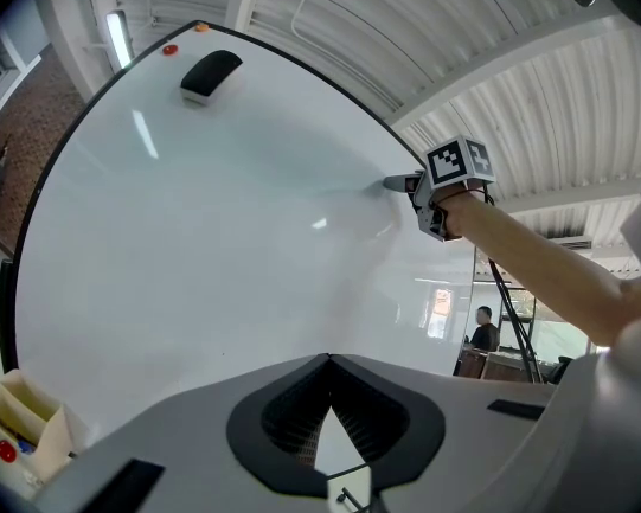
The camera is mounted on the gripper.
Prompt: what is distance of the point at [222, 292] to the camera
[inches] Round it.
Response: 8 in.

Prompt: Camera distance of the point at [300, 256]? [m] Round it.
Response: 0.26 m.

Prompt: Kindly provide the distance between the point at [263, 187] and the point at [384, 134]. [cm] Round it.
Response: 34 cm.

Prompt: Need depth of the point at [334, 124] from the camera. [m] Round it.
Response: 0.31 m.

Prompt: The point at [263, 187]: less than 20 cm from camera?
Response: No.

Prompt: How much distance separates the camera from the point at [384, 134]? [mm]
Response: 381 mm.

